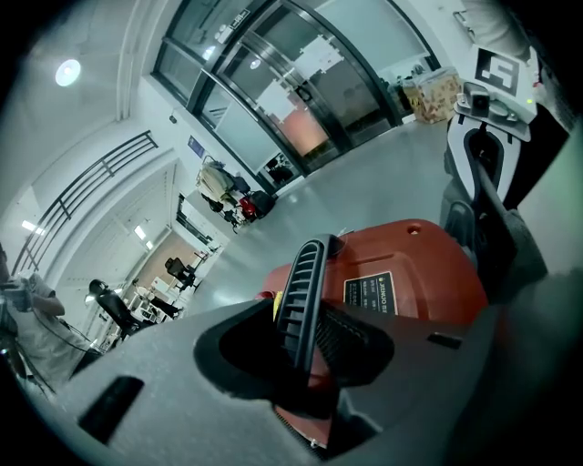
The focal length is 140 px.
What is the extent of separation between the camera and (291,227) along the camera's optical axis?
54.34 inches

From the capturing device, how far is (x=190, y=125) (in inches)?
76.06

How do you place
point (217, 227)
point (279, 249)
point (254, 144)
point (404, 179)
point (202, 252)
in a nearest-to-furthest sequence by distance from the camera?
point (404, 179)
point (279, 249)
point (254, 144)
point (217, 227)
point (202, 252)

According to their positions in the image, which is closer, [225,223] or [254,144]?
[254,144]

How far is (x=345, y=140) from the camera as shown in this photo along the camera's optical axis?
175.1 cm

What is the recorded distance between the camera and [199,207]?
3.249m

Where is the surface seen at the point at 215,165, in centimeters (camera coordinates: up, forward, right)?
(124.8, 222.4, -141.2)

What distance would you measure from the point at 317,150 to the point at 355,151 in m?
0.627

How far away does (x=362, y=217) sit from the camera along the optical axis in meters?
0.791

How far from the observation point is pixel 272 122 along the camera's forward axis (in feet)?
6.136

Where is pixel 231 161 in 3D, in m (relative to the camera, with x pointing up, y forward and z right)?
(1.432, 2.481, -1.203)

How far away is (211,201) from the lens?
299.1 centimetres

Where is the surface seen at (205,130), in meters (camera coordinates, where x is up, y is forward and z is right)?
(2.070, 2.143, -1.745)

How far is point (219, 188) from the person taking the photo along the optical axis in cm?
227.2

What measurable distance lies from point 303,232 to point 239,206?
2.177m

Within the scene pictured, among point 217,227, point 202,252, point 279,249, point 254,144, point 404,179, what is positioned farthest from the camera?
point 202,252

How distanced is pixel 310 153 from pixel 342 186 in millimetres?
1236

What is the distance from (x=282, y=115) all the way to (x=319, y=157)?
894 mm

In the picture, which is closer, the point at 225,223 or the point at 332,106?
the point at 332,106

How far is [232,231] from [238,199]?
3.840 feet

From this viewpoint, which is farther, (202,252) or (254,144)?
(202,252)

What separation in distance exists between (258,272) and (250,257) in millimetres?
456

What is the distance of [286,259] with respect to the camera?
1.040 metres
